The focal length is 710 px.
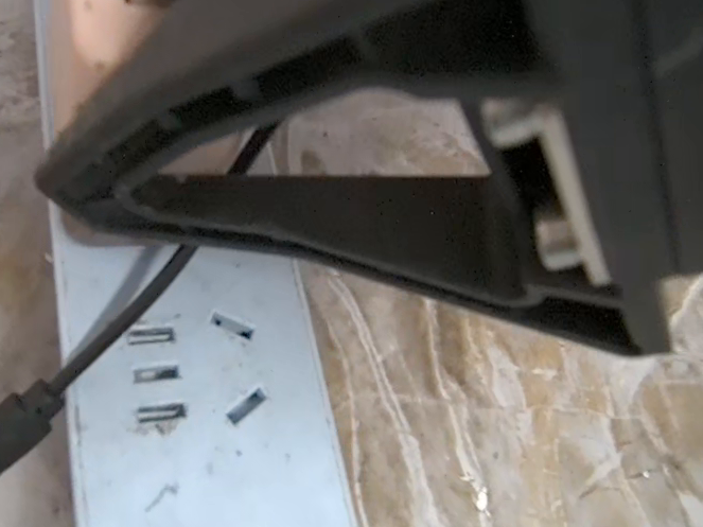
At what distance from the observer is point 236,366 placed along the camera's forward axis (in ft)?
0.381

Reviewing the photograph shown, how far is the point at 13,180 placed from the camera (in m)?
0.147

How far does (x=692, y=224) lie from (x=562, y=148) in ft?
0.048

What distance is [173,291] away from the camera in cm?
11.7

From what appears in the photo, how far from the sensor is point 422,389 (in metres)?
0.161

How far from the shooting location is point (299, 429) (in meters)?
0.115

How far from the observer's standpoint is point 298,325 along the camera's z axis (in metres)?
0.123

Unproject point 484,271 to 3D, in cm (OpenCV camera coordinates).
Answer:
(1.5, 0.1, 9.0)

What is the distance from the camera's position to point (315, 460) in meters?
0.114

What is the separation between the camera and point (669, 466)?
175 mm

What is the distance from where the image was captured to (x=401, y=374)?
0.161 metres

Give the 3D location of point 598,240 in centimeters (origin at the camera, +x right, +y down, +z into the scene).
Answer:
(2.1, -0.2, 6.7)

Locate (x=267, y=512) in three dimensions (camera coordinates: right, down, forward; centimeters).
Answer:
(-1.3, 3.6, 10.7)
